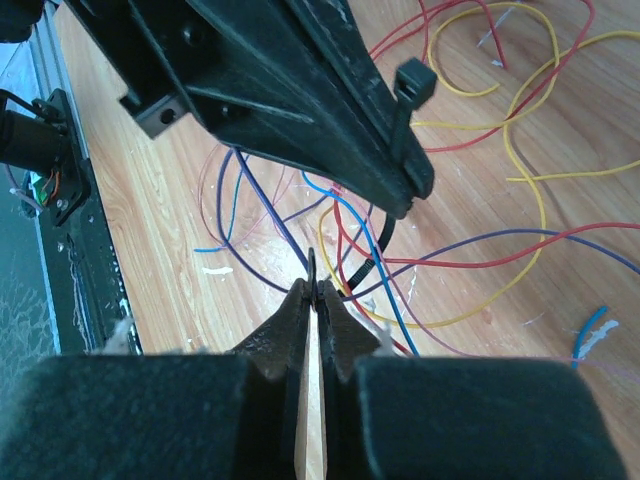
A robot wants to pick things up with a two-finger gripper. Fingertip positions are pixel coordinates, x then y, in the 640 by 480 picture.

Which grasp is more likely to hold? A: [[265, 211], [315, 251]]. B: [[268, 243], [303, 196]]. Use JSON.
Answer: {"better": "B", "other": "slips"}

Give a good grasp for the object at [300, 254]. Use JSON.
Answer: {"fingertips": [[266, 226], [294, 201]]}

